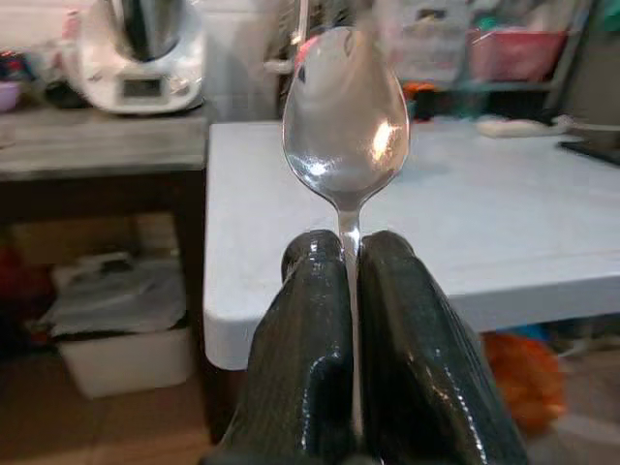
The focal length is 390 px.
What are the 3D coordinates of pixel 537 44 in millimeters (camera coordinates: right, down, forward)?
(572, -461, 991)

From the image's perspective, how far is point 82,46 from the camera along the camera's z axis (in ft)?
3.049

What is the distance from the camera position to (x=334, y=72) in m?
0.123

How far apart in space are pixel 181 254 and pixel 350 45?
2.201ft

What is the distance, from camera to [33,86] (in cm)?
106.9

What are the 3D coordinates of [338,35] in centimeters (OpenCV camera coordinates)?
(0.9, -6.1, 12.6)

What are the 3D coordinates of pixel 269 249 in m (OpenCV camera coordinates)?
(-0.036, 0.020, 0.348)

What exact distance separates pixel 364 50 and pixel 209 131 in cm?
75.8

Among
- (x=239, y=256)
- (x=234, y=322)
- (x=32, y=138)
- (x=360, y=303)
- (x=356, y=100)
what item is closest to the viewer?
(x=360, y=303)

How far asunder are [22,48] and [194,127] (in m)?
0.623

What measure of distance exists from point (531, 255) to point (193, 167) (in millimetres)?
486

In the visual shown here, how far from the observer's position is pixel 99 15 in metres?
0.956

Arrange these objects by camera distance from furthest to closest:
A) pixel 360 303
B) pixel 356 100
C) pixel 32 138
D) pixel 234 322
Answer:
pixel 32 138 → pixel 234 322 → pixel 356 100 → pixel 360 303

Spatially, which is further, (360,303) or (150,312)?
(150,312)

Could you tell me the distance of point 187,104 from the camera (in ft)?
3.041

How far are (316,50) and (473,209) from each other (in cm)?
36.1

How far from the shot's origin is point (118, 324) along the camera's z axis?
95.6 cm

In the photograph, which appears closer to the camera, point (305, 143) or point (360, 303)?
point (360, 303)

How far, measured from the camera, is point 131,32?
2.923 ft

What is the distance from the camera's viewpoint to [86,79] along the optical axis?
35.68 inches

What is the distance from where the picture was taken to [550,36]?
0.989m

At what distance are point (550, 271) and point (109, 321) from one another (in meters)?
0.958

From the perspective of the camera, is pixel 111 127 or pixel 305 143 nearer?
pixel 305 143
